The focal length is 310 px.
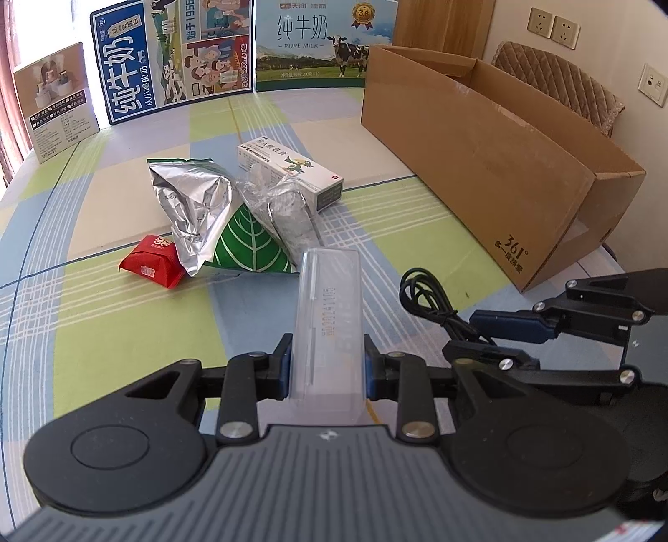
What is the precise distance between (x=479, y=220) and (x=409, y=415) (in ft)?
0.835

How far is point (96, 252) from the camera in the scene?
0.784 feet

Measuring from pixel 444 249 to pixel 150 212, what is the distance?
0.959ft

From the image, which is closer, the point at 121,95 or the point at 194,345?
the point at 194,345

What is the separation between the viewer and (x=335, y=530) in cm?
3.5

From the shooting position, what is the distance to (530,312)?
0.147 m

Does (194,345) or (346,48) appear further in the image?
(346,48)

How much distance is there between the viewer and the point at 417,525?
35mm

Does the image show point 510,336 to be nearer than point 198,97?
Yes

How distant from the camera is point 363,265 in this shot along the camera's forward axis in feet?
0.833

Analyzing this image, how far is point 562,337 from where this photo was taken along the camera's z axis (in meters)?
0.211

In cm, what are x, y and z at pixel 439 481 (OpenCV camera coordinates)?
(2.0, 3.9, 4.4)

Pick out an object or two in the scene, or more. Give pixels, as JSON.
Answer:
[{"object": "clear plastic case", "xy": [328, 317]}]

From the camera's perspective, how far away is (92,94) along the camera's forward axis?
357 mm

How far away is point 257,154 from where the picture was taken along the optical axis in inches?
12.13

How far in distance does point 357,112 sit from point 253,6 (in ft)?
0.891

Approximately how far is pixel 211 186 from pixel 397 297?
17.3 cm

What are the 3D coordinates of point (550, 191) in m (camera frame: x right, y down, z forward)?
(0.167, -0.055, 0.187)
